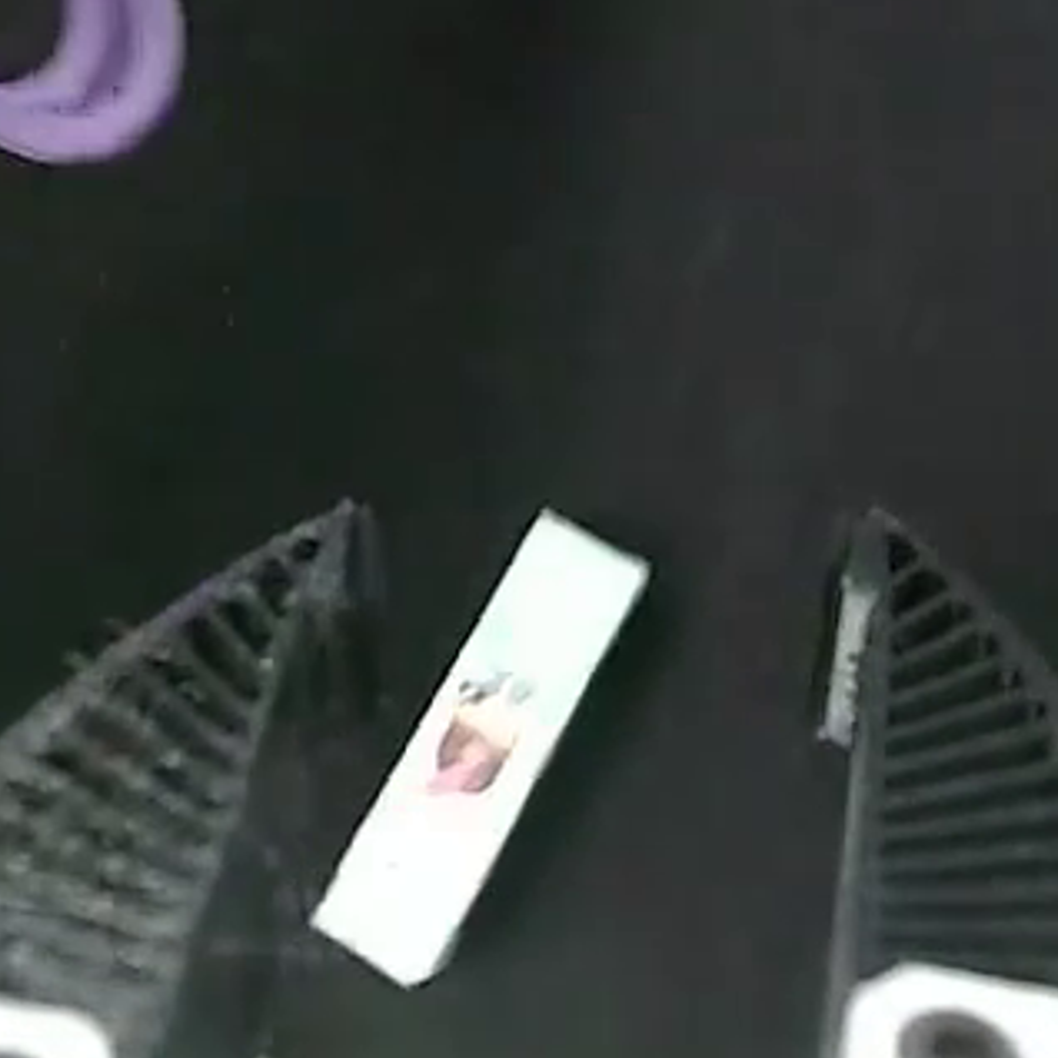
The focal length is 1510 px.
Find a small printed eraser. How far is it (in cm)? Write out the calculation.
Location: (420, 860)
Endpoints: (366, 961), (591, 538)
Apparent size = sqrt((591 - 366)^2 + (961 - 538)^2) = 479 px
Physical size ≈ 6.0 cm
Depth = focal length * physical size / apparent size = 1510 * 6.0 / 479 = 18.9 cm
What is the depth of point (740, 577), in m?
0.21
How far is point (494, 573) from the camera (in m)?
0.22
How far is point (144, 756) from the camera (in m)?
0.10
